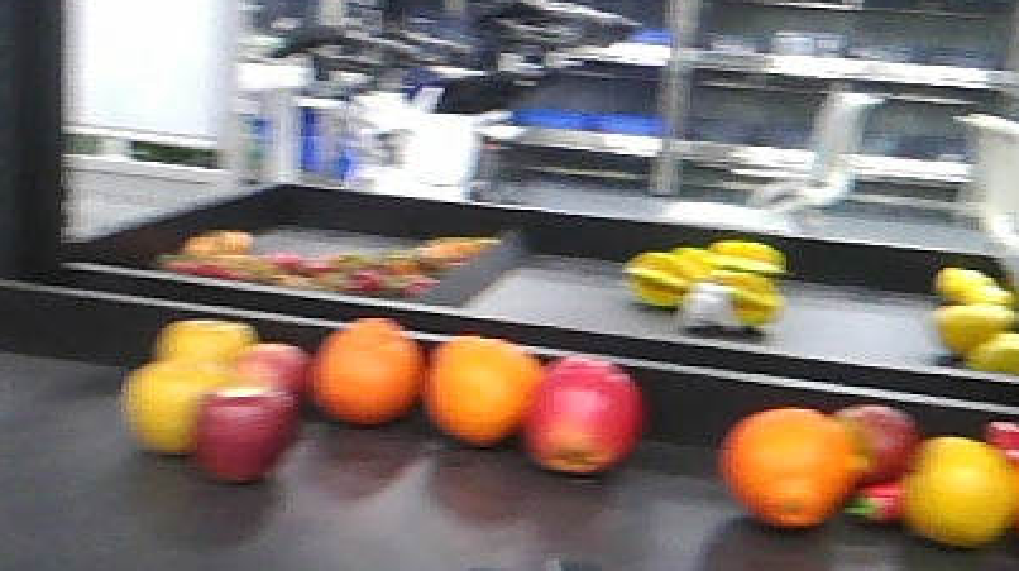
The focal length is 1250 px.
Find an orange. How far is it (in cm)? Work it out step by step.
Position in the image: (479, 377)
Edges: (429, 368), (527, 408)
Size in pixels = sqrt((527 - 429)^2 + (408 - 368)^2) = 106 px
True size: about 9.5 cm
Distance from the camera = focal length * true size / size in pixels = 1250 * 9.5 / 106 = 112.0 cm
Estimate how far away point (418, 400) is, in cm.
117.1
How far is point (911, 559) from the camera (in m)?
0.91
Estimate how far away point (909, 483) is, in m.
0.94
